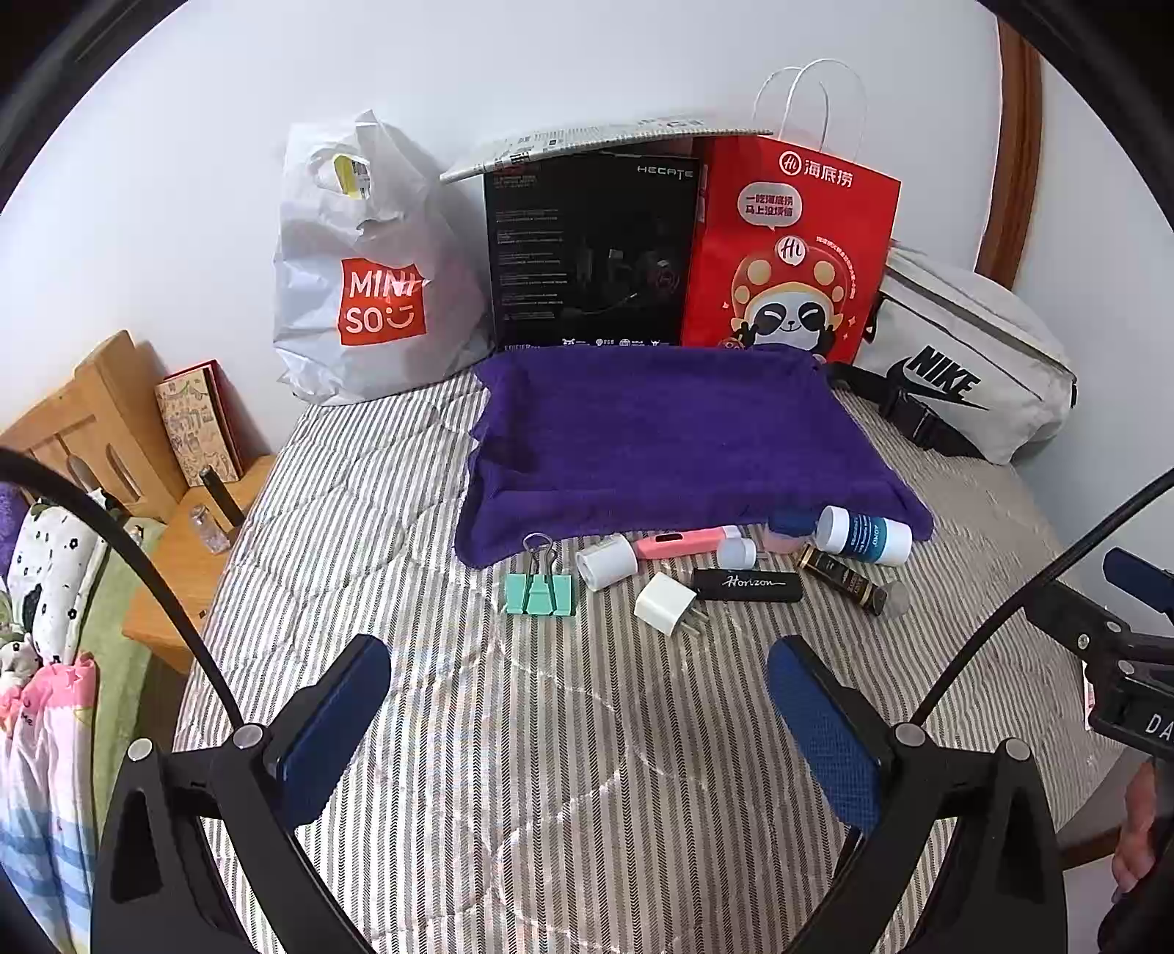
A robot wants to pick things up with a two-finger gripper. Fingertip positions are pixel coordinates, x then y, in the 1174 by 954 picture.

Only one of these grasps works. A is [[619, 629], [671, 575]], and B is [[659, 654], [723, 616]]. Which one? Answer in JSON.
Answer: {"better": "A", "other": "slips"}

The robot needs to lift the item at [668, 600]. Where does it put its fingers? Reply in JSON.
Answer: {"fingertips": [[631, 589], [696, 635]]}

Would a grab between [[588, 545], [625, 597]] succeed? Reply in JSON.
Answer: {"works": true}

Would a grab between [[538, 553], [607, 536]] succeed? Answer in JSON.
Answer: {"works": false, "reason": "misses"}

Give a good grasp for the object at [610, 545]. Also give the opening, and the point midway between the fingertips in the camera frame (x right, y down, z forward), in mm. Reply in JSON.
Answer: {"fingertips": [[569, 576], [641, 561]], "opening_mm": 50, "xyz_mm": [17, 39, 297]}

